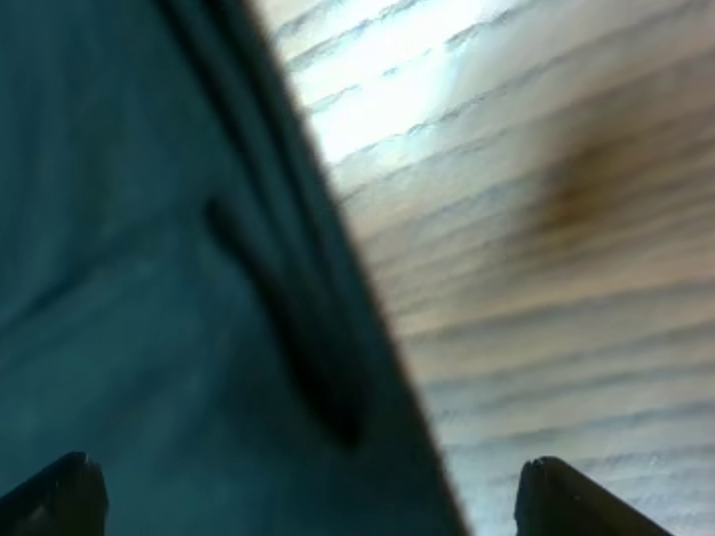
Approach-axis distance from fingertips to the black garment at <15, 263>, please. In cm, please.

approximately 7.9 cm

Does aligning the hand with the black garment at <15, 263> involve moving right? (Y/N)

N

